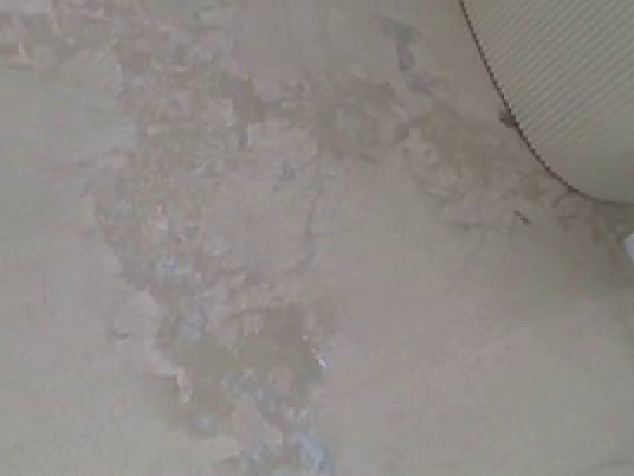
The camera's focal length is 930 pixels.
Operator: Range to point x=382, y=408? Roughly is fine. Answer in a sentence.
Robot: Point x=382, y=408 sits 42 cm from the camera.
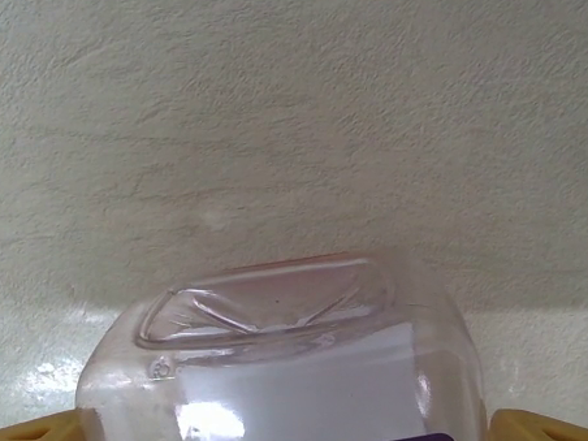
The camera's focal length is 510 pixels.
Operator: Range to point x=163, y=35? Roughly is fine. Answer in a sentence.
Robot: Point x=163, y=35 sits 10 cm from the camera.
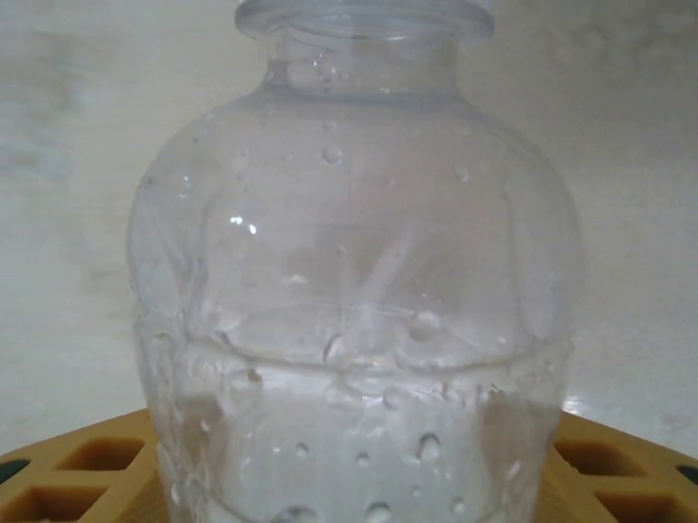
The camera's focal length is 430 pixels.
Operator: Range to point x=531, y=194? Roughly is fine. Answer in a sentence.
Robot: Point x=531, y=194 sits 17 cm from the camera.
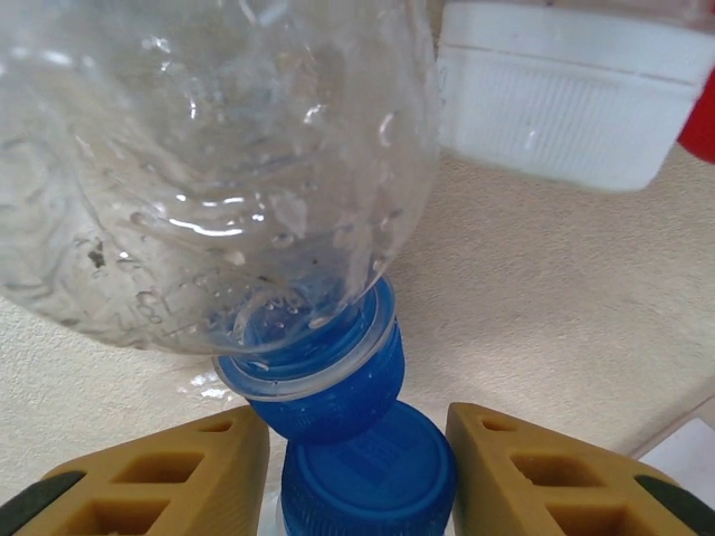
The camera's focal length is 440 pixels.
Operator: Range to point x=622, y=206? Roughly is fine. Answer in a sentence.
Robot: Point x=622, y=206 sits 10 cm from the camera.
